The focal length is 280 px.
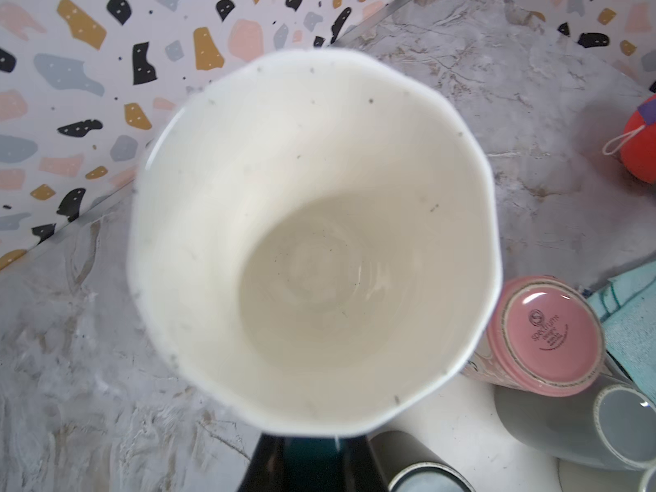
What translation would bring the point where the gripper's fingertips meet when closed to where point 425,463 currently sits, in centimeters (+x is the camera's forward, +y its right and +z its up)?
(11.6, 7.9, -10.1)

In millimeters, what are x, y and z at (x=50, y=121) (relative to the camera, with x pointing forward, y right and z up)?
(300, -307, 128)

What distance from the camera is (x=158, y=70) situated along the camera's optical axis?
1.137 feet

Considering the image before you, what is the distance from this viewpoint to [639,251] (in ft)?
1.226

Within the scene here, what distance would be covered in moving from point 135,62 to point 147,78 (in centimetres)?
2.1

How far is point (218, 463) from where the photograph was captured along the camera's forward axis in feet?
0.915

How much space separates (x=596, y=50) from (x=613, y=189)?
0.309m

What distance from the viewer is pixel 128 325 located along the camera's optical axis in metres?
0.323

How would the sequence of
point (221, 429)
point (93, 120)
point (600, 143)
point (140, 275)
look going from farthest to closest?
point (600, 143) → point (93, 120) → point (221, 429) → point (140, 275)

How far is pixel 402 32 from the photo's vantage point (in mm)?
500

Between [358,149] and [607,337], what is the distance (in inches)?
16.23

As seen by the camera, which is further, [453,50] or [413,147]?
[453,50]

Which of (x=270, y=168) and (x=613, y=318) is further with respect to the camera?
(x=613, y=318)

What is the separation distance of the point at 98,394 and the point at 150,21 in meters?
0.395

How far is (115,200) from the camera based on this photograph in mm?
391

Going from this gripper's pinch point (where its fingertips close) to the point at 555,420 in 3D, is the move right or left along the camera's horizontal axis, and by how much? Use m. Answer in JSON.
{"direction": "right", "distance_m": 0.198}

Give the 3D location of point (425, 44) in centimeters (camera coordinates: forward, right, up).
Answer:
(49.1, 16.4, 31.8)

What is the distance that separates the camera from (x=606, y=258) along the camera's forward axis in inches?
14.53

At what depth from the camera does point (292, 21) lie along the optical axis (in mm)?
433

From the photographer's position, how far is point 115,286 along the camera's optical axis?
0.338m

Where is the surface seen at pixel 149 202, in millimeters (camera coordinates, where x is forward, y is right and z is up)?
(65, -43, 10)

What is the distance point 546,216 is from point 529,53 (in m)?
0.285

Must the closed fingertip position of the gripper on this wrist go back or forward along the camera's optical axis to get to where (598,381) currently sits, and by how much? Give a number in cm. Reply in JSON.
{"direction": "forward", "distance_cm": 13.9}

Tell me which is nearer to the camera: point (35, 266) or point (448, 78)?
point (35, 266)

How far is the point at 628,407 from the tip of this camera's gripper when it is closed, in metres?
0.273

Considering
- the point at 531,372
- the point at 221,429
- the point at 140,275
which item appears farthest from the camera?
the point at 221,429

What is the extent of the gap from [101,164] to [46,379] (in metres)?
0.257
